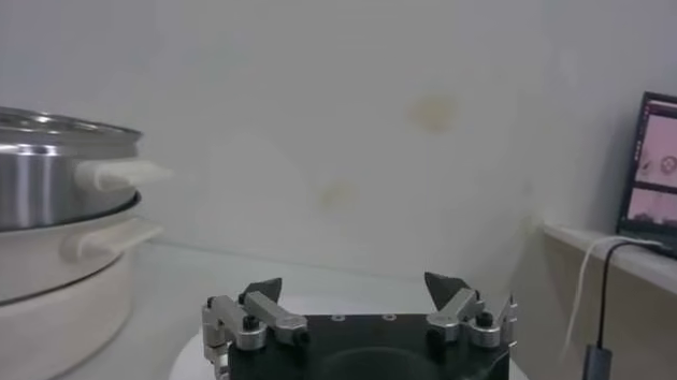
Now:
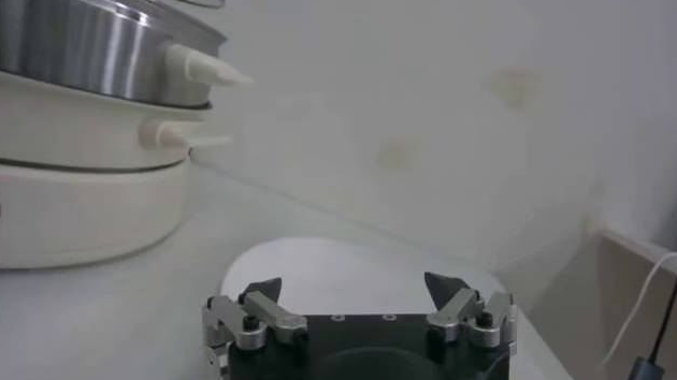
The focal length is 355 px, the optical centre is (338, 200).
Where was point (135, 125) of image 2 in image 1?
[56, 246]
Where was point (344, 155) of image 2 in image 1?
[289, 205]
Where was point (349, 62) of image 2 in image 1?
[277, 119]
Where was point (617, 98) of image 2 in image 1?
[523, 109]
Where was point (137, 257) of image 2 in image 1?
[85, 365]
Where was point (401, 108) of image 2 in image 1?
[334, 153]
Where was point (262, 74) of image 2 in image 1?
[196, 144]
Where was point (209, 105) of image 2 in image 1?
[137, 198]
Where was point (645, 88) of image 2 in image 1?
[543, 97]
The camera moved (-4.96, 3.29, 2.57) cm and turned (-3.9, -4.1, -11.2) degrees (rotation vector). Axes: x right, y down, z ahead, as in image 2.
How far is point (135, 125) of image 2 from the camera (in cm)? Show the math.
Match in image 1: (56, 246)
Lens distortion: small
With the camera's turn undone = (56, 246) rotated by (3.9, 4.1, 11.2) degrees = (94, 170)
Disparity in y = 170 - 125 = 45 px
Pixels from centre = 170 - 200 = -30 px
Depth = (focal length · move down - pixels from centre · move ahead) / disparity = (355 · 3.29 - (-30) · 2.57) / 45 = (1167.95 - (-77.1)) / 45 = 1245.05 / 45 = 27.7 cm
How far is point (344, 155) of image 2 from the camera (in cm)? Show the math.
Match in image 1: (289, 205)
Lens distortion: small
With the camera's turn undone = (289, 205) rotated by (3.9, 4.1, 11.2) degrees = (317, 174)
Disparity in x = 317 - 344 = -27 px
Pixels from centre = 317 - 338 = -21 px
Depth = (focal length · move right - pixels from centre · move ahead) / disparity = (355 · (-4.96) - (-21) · 2.57) / (-27) = (-1760.8 - (-53.97)) / (-27) = -1706.83 / (-27) = 63.2 cm
